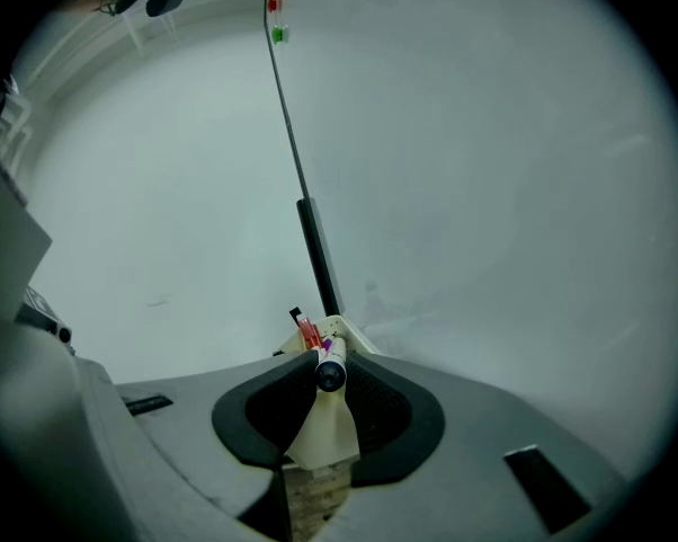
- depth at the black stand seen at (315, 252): 0.228 m
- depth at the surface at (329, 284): 0.225 m
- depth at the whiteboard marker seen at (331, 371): 0.096 m
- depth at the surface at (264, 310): 0.621 m
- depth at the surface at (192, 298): 0.530 m
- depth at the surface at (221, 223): 0.554 m
